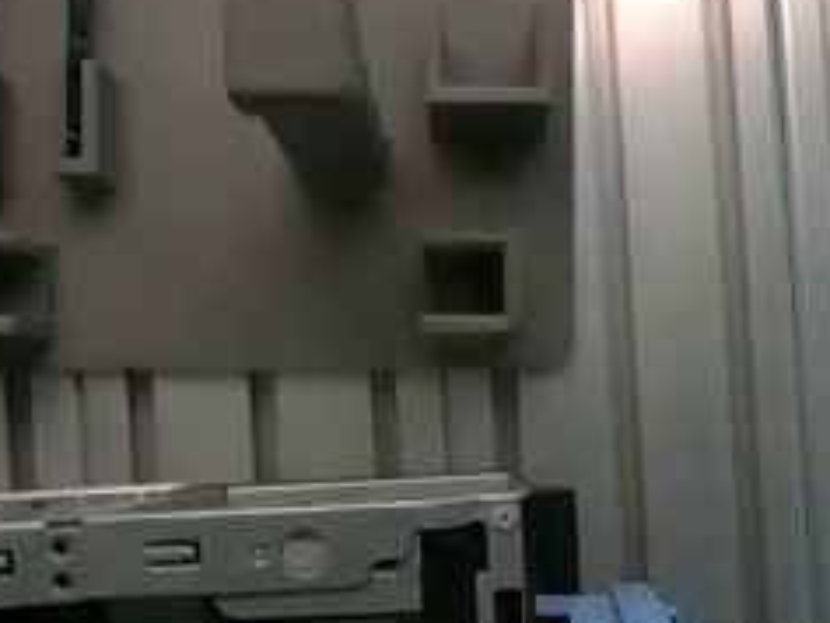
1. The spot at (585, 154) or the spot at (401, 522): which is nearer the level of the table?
spot at (585, 154)
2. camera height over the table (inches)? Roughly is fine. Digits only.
18
